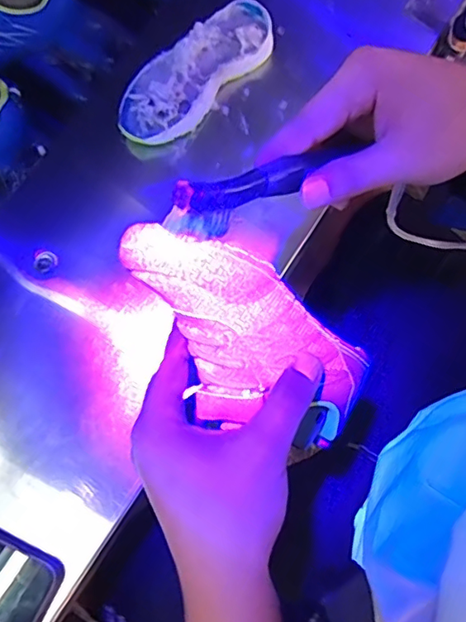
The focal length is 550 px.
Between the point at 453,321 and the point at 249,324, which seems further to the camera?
the point at 453,321

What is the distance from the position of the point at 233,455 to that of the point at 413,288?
0.450m

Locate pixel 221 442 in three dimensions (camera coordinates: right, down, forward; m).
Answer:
(-0.004, 0.067, 0.277)

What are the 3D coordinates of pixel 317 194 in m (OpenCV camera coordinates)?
(0.047, -0.062, 0.296)

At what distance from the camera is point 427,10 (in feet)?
1.810

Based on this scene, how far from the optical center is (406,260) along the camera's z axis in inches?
25.28

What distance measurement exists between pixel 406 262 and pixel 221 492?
0.456 meters

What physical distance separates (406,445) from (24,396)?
336 millimetres

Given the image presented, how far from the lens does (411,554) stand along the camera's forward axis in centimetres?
39.4

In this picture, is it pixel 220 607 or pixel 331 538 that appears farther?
pixel 331 538

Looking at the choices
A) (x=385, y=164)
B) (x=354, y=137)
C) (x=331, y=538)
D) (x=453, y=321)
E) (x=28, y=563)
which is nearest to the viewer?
(x=385, y=164)

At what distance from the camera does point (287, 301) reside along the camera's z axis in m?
0.301

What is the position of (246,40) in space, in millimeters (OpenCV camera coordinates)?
(15, -251, 518)

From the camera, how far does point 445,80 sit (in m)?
0.280

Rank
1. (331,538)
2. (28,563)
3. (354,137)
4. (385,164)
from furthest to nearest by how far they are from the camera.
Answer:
(331,538) > (28,563) > (354,137) > (385,164)

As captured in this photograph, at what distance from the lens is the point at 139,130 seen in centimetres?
50.5

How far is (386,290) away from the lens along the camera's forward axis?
66.3cm

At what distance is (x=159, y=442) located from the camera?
0.281 metres

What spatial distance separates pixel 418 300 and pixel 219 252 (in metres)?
0.450

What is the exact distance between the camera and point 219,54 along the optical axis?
52.3 cm

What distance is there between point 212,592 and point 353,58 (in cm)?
27.7

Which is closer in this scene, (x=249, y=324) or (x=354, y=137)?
(x=249, y=324)

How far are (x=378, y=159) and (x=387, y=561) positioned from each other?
0.989 feet
